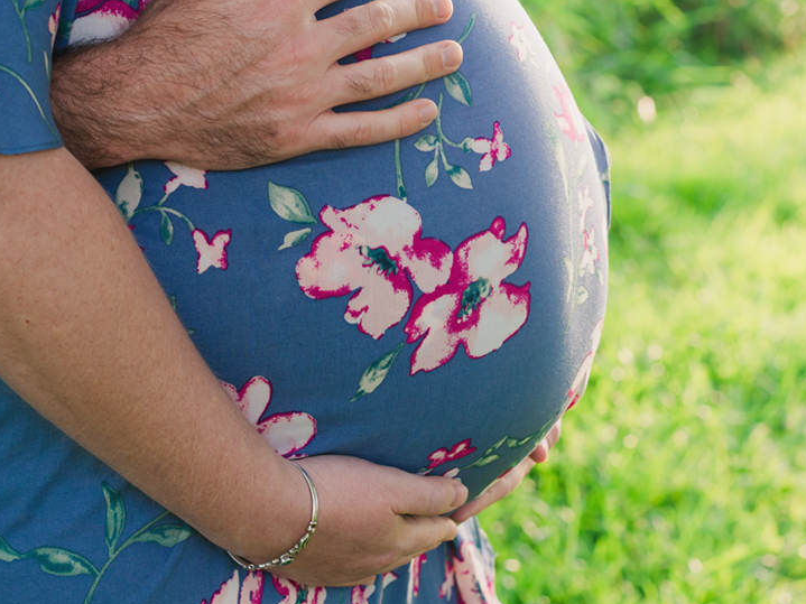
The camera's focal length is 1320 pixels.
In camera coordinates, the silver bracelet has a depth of 28.7 inches.
